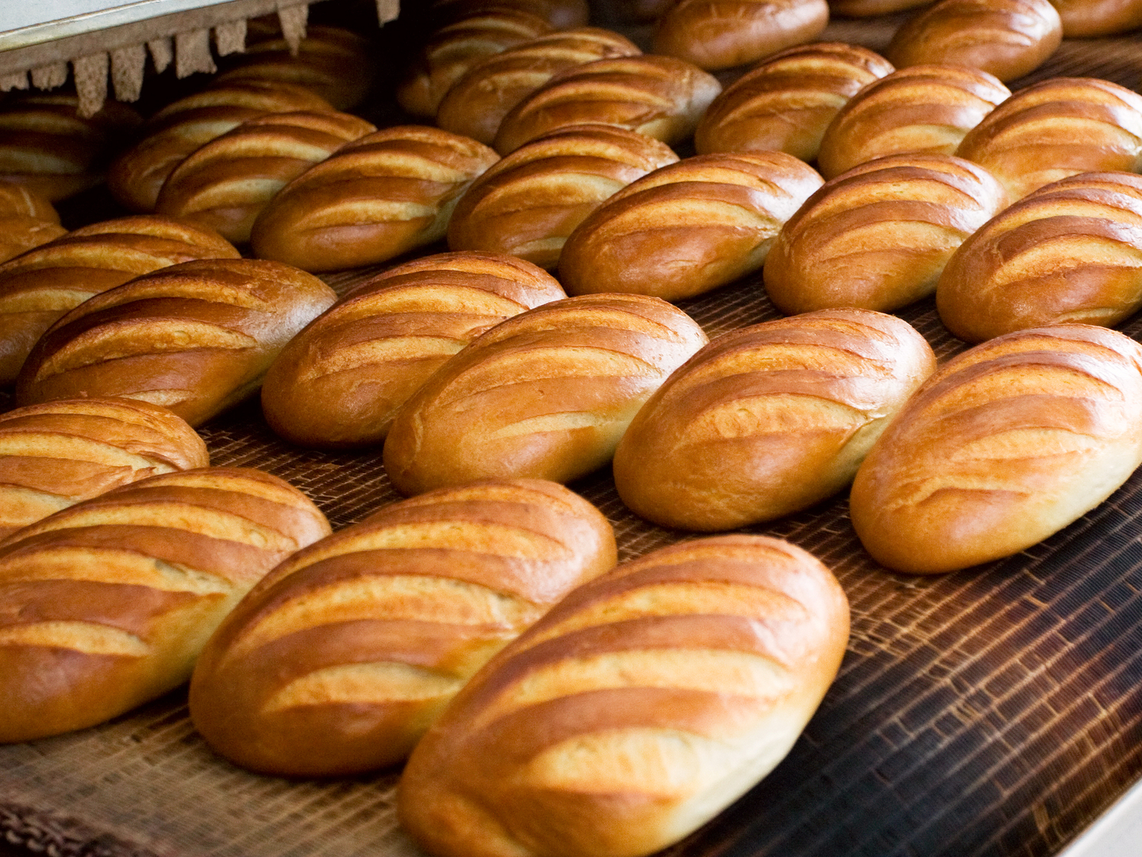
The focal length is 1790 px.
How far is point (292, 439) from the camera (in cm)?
115.3
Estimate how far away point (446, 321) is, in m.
1.15
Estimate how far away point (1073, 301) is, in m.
1.13
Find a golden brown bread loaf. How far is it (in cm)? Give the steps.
Pixel: (388, 624)
Edges: (205, 738), (589, 502)
Span in the image = √((589 − 205)² + (738 − 502)²) = 451 px
Actual span ≈ 22.0 cm
Distance = focal length × actual span ÷ span in the image = 1790 × 22.0 ÷ 451 = 87.3 cm
